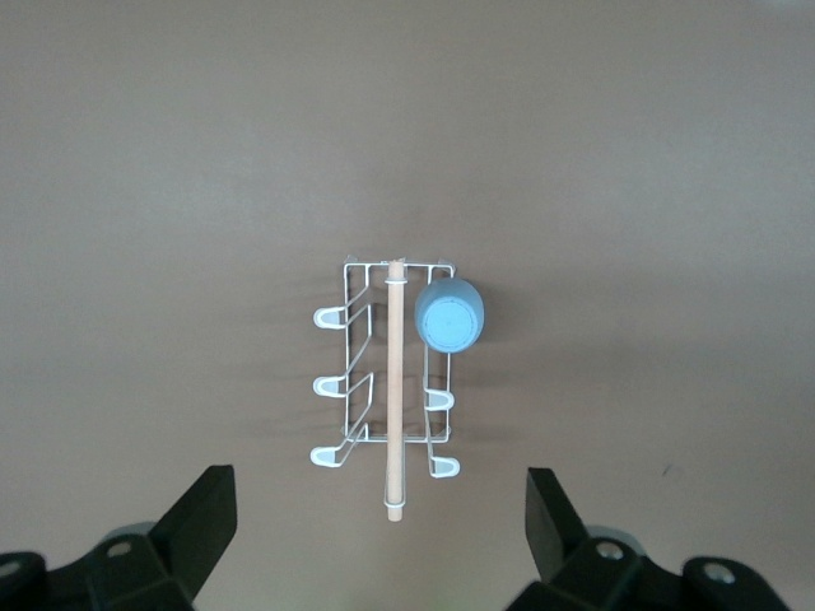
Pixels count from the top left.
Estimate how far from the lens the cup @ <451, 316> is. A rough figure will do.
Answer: 18 in
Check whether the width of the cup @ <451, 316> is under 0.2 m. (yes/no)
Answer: yes
